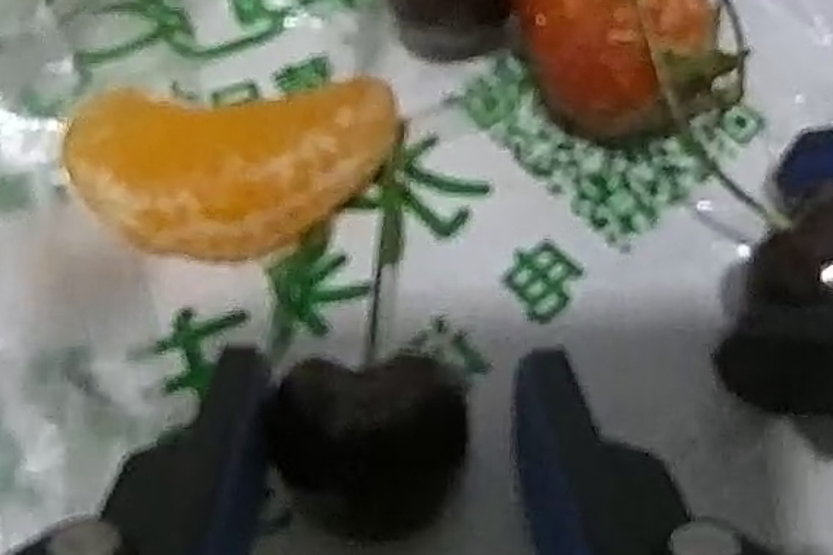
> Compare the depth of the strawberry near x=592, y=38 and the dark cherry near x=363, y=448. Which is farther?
strawberry
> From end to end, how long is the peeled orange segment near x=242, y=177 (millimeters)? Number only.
51
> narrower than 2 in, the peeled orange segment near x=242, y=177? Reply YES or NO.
YES
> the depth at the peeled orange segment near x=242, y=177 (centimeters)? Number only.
13.5
